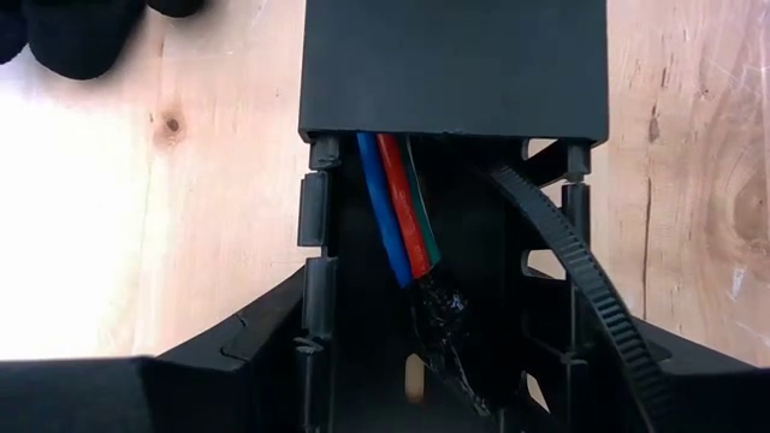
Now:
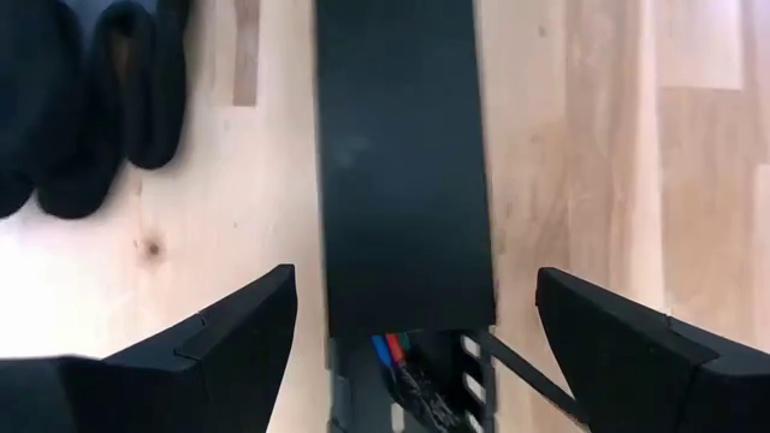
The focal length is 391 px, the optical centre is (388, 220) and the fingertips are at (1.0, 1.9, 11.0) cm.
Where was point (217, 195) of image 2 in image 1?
[258, 55]
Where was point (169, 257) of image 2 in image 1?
[190, 136]
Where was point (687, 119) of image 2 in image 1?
out of view
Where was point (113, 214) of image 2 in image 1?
[129, 78]
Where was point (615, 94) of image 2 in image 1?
out of view
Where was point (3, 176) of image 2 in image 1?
out of view
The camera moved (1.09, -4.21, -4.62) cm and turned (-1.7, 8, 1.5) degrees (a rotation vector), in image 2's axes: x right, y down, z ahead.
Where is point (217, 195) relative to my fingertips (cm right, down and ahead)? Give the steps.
In image 1: (258, 55)
Lens distortion: small
With the camera's turn undone = (258, 55) rotated by (1.7, -8, -1.5) degrees = (187, 35)
Parallax in y = 35 - 195 = -160 px
Pixels from centre = 35 - 220 = -185 px
Depth = (focal length × move down - pixels from centre × move ahead) / parallax = (391 × (-4.21) - (-185) × (-4.62)) / (-160) = (-1646.11 - 854.7) / (-160) = -2500.81 / (-160) = 15.6 cm
Right of the camera = (x - centre x) × depth / focal length = (217 - 388) × 15.6 / 391 = -6.8 cm
Down from the camera = (y - centre y) × depth / focal length = (195 - 220) × 15.6 / 391 = -1.0 cm
Offset = (right, down, depth) - fingertips = (-6.8, -1.0, 15.6) - (1.0, 1.9, 11.0) = (-7.8, -2.9, 4.6) cm
Between the fingers? no
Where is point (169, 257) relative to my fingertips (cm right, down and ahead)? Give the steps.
In image 1: (190, 136)
Lens distortion: small
With the camera's turn undone = (190, 136) rotated by (1.7, -8, -1.5) degrees = (111, 122)
Parallax in y = 122 - 257 = -135 px
Pixels from centre = 122 - 220 = -98 px
Depth = (focal length × move down - pixels from centre × move ahead) / parallax = (391 × (-4.21) - (-98) × (-4.62)) / (-135) = (-1646.11 - 452.76) / (-135) = -2098.87 / (-135) = 15.5 cm
Right of the camera = (x - centre x) × depth / focal length = (169 - 388) × 15.5 / 391 = -8.7 cm
Down from the camera = (y - centre y) × depth / focal length = (257 - 220) × 15.5 / 391 = 1.5 cm
Offset = (right, down, depth) - fingertips = (-8.7, 1.5, 15.5) - (1.0, 1.9, 11.0) = (-9.7, -0.4, 4.5) cm
Between the fingers? no
